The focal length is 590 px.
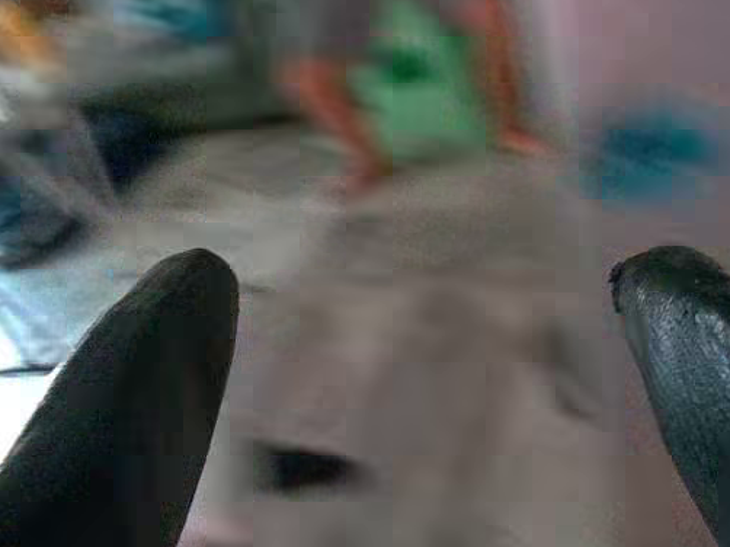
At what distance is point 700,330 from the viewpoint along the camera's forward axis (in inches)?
2.86

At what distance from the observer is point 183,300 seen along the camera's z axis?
8.4 cm

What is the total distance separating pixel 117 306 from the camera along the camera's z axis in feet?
0.28

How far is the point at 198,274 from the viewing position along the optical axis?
92 mm

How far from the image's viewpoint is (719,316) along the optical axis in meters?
0.07

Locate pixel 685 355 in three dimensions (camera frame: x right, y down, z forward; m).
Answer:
(0.042, 0.011, 0.076)

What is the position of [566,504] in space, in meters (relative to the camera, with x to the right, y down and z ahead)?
(0.300, 0.342, 0.882)

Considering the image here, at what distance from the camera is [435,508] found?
36.53 inches

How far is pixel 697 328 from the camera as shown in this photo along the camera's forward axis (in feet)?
0.24

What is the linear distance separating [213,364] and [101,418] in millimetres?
27

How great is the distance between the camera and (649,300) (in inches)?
3.40

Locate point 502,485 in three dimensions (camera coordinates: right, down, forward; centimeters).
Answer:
(21.3, 32.6, 92.1)

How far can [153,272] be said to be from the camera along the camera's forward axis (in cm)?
9.5

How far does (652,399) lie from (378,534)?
36.48 inches
